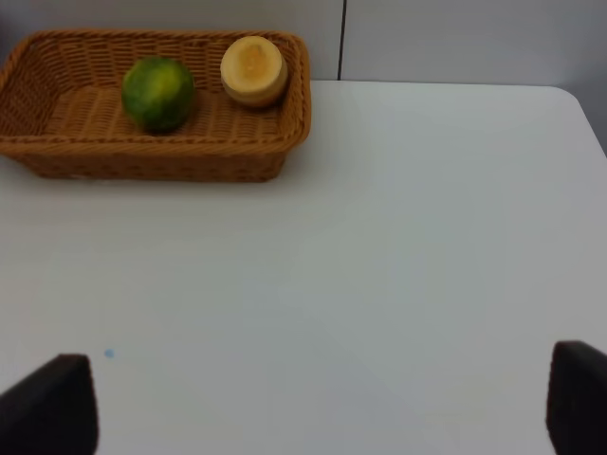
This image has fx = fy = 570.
A puck slides from the tan basket @ (66, 127) horizontally toward the left border of the image. Will it go over the image's central vertical line?
no
Which vertical rule-of-thirds line is the green fruit @ (158, 92) nearer to: left or right?
left
Does the green fruit @ (158, 92) appear somewhere other than right of the photo's centre?
yes
